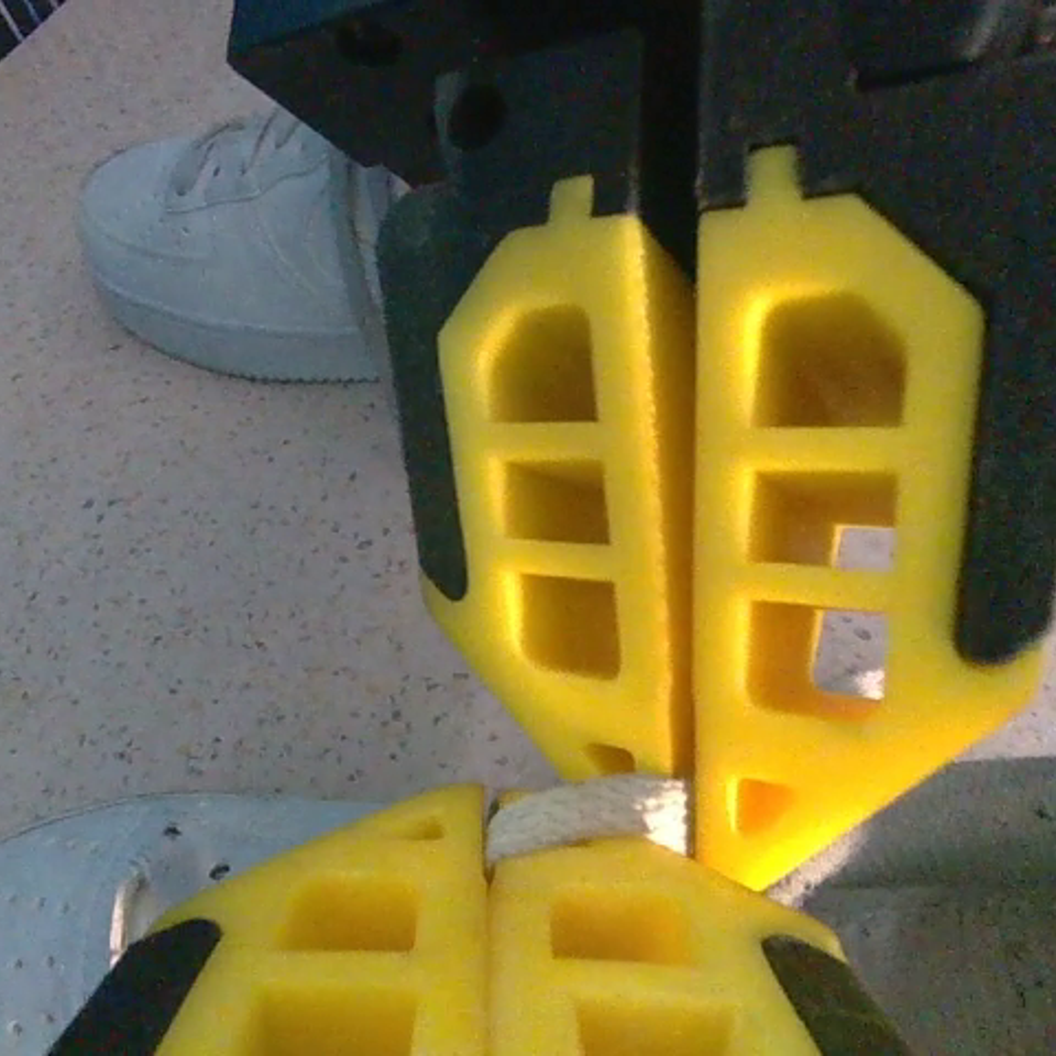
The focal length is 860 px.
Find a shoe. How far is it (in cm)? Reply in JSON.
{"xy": [227, 240], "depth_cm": 27.4}
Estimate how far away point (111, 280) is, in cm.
31.7
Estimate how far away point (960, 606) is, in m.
0.06
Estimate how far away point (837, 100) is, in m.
0.06
